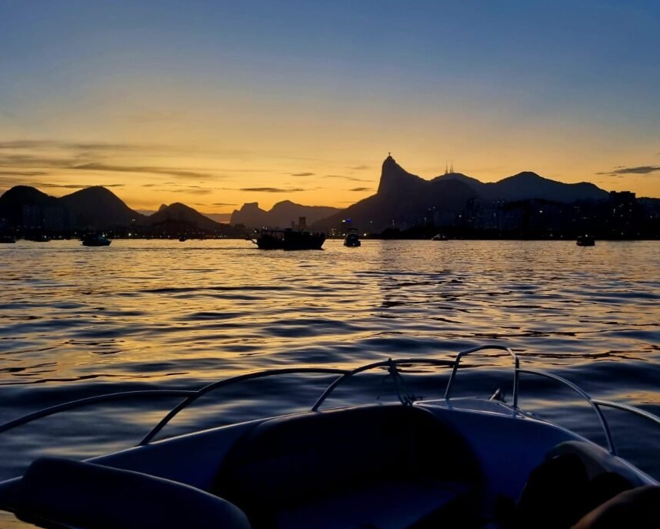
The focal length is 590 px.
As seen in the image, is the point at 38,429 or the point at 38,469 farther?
the point at 38,429

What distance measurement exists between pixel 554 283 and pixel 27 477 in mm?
48397

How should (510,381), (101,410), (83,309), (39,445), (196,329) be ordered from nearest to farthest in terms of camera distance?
1. (39,445)
2. (101,410)
3. (510,381)
4. (196,329)
5. (83,309)

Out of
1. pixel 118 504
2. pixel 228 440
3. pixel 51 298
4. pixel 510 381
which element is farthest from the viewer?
pixel 51 298

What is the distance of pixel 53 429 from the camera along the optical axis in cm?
1009

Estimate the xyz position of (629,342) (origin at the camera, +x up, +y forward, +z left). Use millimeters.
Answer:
(-2560, 19286, -9853)

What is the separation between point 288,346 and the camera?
18786mm

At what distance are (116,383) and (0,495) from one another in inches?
440

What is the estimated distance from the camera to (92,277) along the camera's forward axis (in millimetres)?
54872

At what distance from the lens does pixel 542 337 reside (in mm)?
20227

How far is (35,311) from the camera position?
2867 centimetres

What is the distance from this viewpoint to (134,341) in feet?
65.7

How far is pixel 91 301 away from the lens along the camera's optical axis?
111 ft

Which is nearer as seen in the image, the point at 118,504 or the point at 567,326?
the point at 118,504

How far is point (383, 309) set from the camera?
98.1 ft

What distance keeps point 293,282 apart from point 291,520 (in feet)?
149

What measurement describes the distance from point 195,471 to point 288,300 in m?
29.8

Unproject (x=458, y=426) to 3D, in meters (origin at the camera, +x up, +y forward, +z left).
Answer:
(-1.50, 5.47, -1.20)

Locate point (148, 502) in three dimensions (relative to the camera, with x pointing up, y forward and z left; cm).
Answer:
(-90, 225, 68)

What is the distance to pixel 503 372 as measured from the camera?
1419cm

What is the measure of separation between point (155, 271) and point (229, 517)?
224ft

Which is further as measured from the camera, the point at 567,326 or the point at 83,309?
the point at 83,309

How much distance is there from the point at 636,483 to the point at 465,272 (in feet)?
207
